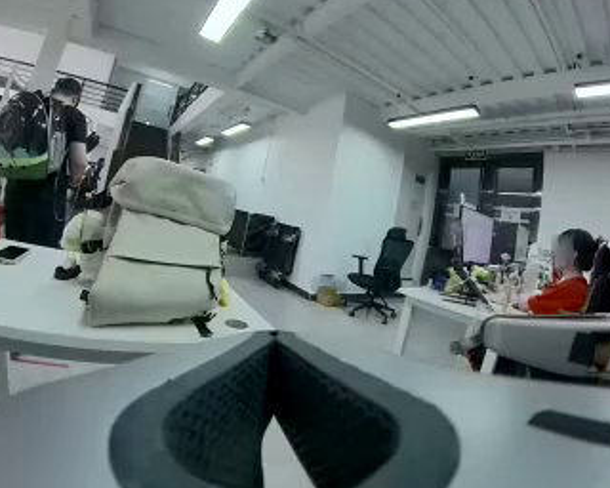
The spot at (103,20) is how far from the camera?

2.21 meters

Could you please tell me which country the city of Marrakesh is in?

Marrakesh is in Morocco.

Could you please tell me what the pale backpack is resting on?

The pale backpack is resting on a white table.

Give the depth of the spot at (397,31) relative to the camera.

2.18 meters

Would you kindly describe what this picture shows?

It shows a bright office with white desks, a pale bag, a black swivel chair, a person in red at a desk and another person standing on the left, with dark gripper jaws in the foreground.

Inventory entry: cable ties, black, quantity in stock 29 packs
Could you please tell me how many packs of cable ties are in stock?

29 packs

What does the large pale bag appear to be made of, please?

It appears to be made of fabric.

What depth does the camera see the bag @ (157,258) at?

0.52 meters

